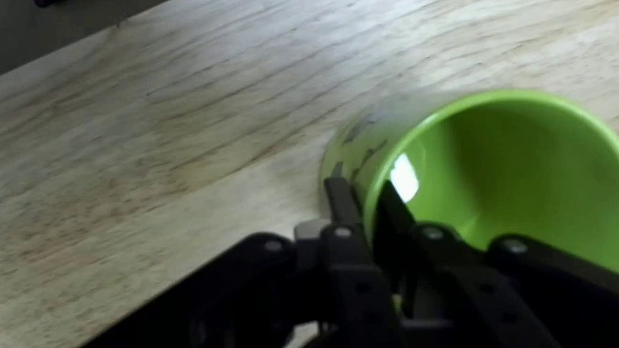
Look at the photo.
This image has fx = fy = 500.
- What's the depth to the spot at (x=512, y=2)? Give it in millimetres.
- 245 mm, roughly.
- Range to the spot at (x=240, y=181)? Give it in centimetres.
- Depth: 24.0 cm.
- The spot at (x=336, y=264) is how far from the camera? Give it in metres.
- Roughly 0.109 m from the viewpoint.
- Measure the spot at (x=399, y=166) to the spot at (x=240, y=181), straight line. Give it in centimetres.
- Around 7.7 cm, point to point.
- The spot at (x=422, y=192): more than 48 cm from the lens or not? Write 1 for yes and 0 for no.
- 0
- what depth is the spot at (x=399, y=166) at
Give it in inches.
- Looks like 9.5 in.
